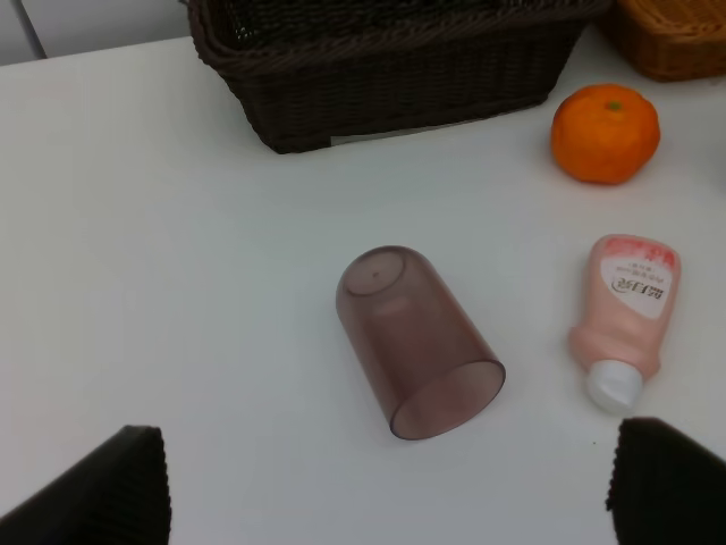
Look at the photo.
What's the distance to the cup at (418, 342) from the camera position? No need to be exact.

About 33 centimeters

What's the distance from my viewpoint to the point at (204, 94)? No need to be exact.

About 55 centimeters

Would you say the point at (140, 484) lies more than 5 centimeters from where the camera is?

Yes

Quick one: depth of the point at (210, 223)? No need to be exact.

About 46 centimeters

